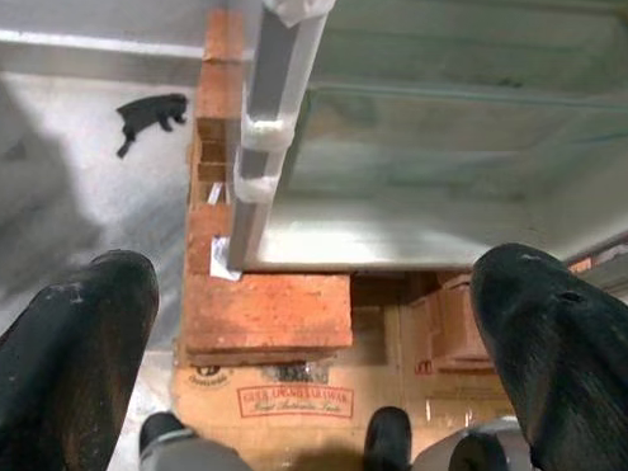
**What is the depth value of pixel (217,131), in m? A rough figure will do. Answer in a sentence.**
Measured from the camera, pixel (217,131) is 0.71 metres away.

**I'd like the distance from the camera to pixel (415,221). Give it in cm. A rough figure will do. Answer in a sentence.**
Pixel (415,221) lies at roughly 63 centimetres from the camera.

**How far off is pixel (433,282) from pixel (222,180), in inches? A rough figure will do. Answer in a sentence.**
The Euclidean distance from pixel (222,180) to pixel (433,282) measures 14 inches.

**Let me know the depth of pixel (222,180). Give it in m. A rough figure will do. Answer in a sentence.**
Pixel (222,180) is at a depth of 0.82 metres.

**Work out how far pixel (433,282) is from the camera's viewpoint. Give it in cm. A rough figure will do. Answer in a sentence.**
From the viewpoint of this photo, pixel (433,282) is 75 centimetres away.

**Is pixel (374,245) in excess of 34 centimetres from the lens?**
yes

